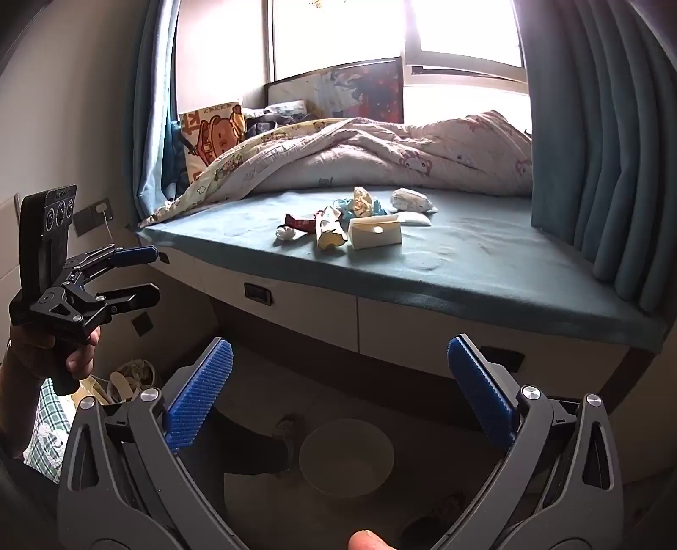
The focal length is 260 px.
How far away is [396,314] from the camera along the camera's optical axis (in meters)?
0.368

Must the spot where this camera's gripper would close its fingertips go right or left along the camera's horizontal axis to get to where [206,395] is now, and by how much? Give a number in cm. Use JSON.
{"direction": "left", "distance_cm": 5.3}

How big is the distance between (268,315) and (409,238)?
0.322 metres

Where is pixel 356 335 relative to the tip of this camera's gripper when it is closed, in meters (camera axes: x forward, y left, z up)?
(0.299, -0.028, -0.077)

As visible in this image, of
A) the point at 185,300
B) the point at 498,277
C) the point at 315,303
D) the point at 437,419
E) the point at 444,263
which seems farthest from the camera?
the point at 185,300

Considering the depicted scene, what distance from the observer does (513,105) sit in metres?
0.733

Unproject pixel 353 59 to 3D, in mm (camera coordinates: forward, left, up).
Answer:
(958, -66, 1000)

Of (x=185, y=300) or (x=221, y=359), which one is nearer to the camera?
(x=221, y=359)

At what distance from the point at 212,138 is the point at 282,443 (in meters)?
1.102

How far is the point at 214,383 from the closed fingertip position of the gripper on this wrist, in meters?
0.066

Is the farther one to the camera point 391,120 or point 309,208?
point 391,120

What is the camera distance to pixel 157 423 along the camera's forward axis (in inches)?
2.05

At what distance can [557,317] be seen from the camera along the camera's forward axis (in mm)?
223

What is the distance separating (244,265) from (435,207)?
41.8 cm

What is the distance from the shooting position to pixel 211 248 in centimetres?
48.6

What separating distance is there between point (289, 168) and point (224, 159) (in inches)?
8.45

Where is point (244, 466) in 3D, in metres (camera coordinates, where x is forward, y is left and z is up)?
(0.499, 0.248, -0.516)

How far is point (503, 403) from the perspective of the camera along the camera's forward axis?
0.210ft

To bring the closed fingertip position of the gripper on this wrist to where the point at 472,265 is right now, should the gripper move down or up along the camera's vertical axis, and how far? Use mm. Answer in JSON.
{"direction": "up", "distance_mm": 40}

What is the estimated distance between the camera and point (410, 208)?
534 millimetres

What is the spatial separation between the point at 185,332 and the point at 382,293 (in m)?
1.183

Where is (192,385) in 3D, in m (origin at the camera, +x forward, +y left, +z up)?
(0.075, 0.052, -0.042)

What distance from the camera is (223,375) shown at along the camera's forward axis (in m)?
0.101

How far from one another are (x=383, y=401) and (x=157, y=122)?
1.316 metres

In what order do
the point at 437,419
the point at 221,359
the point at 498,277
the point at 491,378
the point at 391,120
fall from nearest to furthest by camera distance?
the point at 491,378, the point at 221,359, the point at 498,277, the point at 437,419, the point at 391,120

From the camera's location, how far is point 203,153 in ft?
2.702

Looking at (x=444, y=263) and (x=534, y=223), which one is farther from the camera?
(x=534, y=223)
